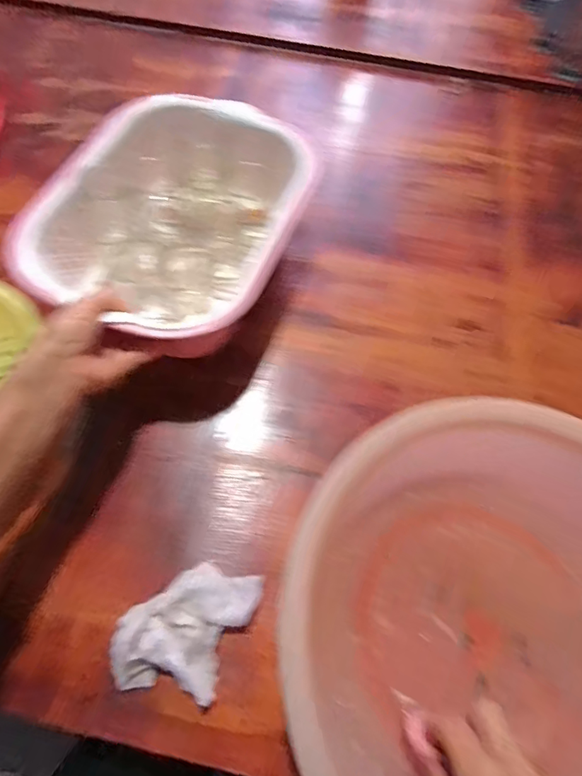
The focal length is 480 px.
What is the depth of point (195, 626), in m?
0.38
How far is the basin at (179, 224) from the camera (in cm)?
51.1
